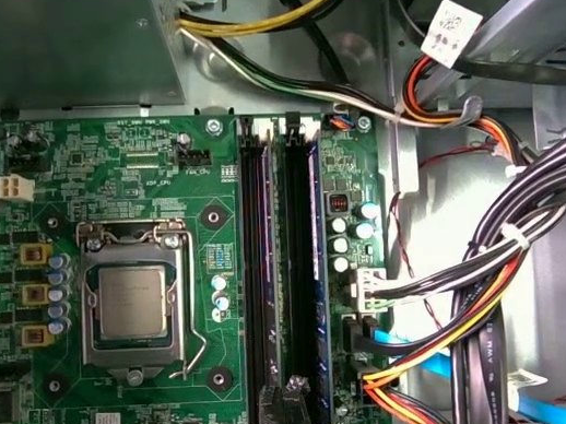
Q1. the processor socket how wide
Measure in cm.
A1. 3.0

Q2. Quick check: how far is the green motherboard at x=104, y=175 from the processor socket at x=129, y=299 in cm?
A2. 6.0

